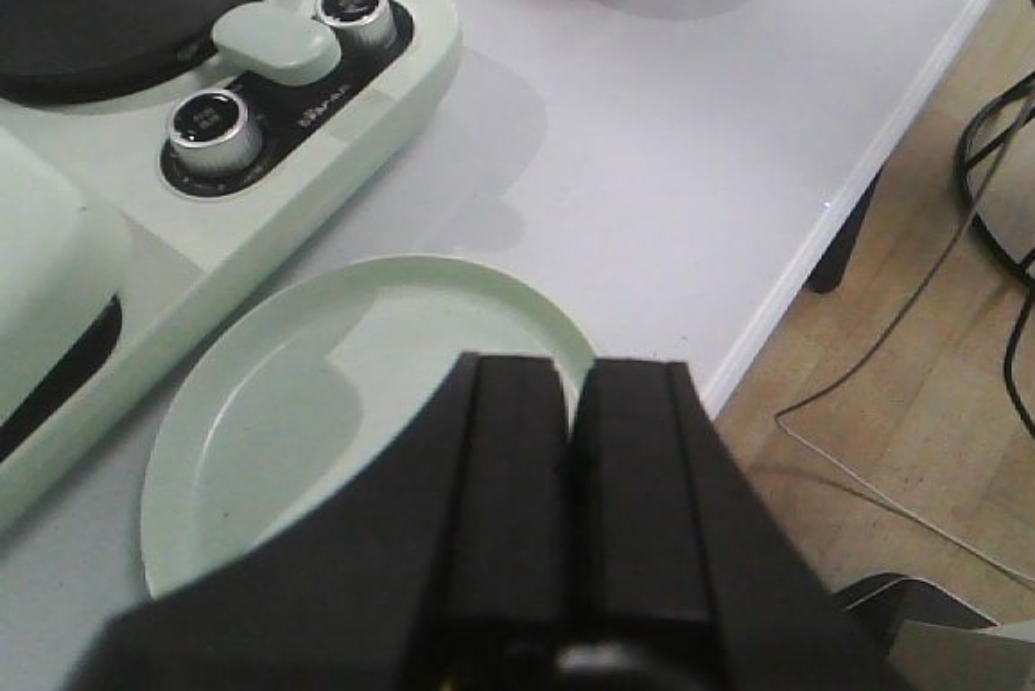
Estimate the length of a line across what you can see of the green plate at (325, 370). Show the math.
Actual size ≈ 16.9 cm
Edge pixels: (146, 476), (543, 297)
Size in pixels = √((543 - 146)² + (476 - 297)²) = 435 px
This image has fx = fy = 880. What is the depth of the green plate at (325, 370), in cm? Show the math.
Distance = focal length · actual size / size in pixels = 880 · 16.9 / 435 = 34.2 cm
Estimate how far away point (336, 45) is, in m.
0.353
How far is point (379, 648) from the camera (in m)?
0.062
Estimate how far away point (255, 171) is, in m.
0.370
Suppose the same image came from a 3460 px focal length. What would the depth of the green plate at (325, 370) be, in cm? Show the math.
Distance = focal length · actual size / size in pixels = 3460 · 16.9 / 435 = 134.4 cm
